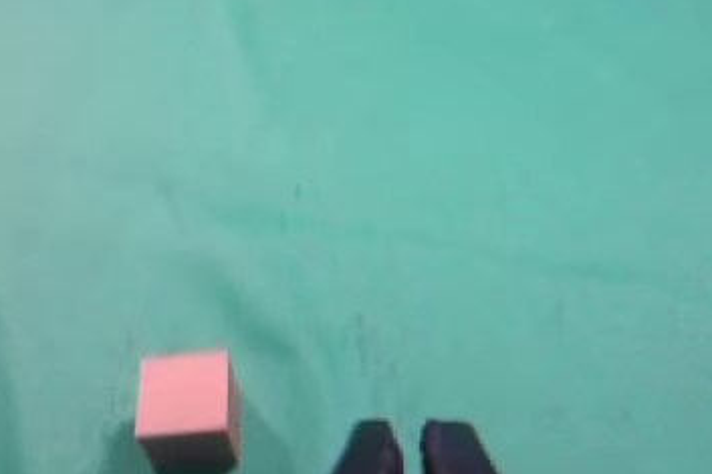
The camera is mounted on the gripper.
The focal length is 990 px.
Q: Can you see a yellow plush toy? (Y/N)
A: N
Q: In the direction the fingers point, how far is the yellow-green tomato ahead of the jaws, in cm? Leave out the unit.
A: Yellow-green tomato not visible
